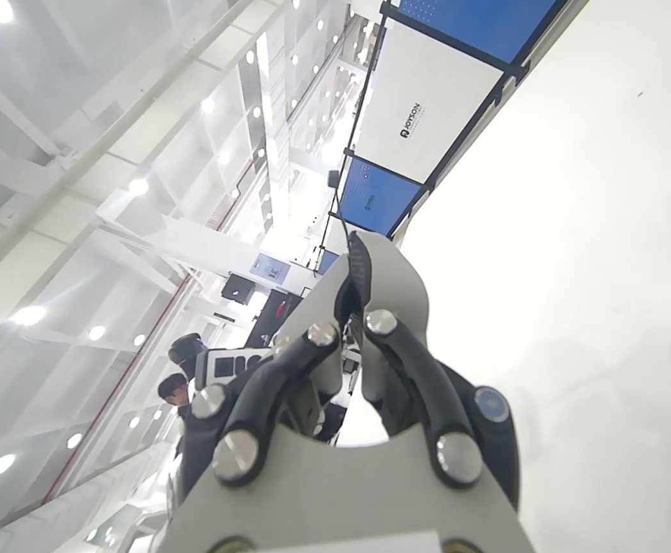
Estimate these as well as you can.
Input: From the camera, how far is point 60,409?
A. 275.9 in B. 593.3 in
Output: A.
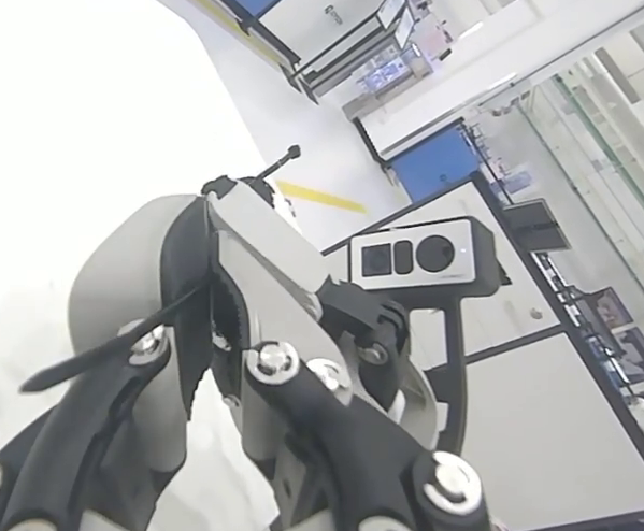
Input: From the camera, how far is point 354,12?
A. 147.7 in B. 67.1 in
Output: A.
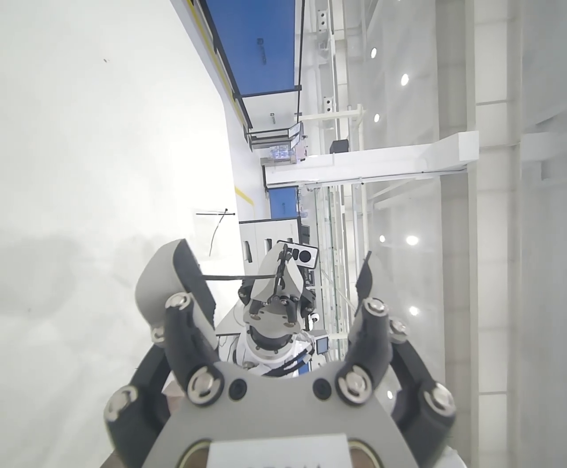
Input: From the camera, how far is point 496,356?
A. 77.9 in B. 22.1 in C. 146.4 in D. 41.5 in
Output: A.
